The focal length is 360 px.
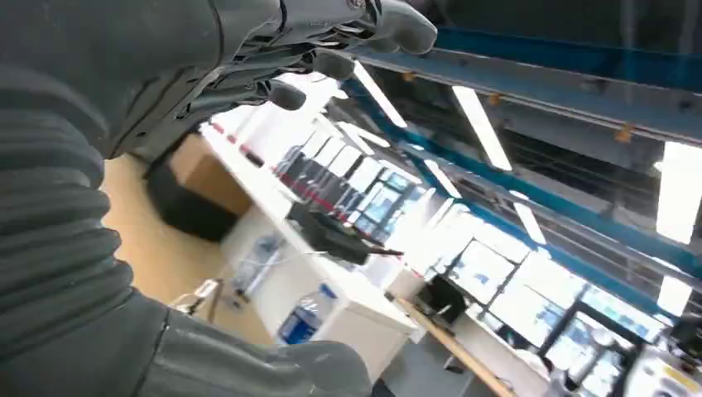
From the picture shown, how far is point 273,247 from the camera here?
0.940 m

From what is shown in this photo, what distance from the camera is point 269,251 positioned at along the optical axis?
3.068 feet

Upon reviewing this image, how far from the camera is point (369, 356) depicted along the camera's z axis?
1.998 feet

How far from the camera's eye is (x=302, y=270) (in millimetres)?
864
